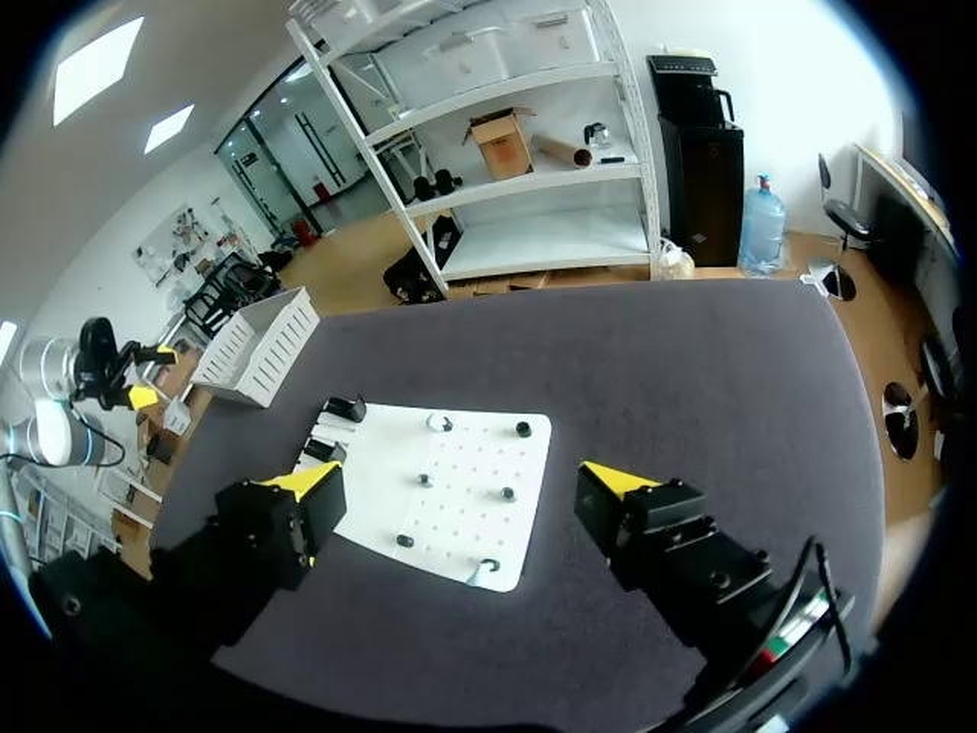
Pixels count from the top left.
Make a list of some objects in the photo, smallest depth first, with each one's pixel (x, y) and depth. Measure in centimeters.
1. white pegboard: [444, 504], 26.4 cm
2. white plastic basket: [260, 391], 47.1 cm
3. cardboard box: [499, 138], 105.9 cm
4. brown cardboard tube: [576, 156], 107.1 cm
5. white metal shelf: [547, 174], 111.5 cm
6. black dumbbell: [446, 184], 133.6 cm
7. black dumbbell: [425, 191], 138.7 cm
8. white metal shelf: [554, 240], 154.3 cm
9. cardboard box: [533, 280], 158.4 cm
10. cardboard box: [493, 284], 168.8 cm

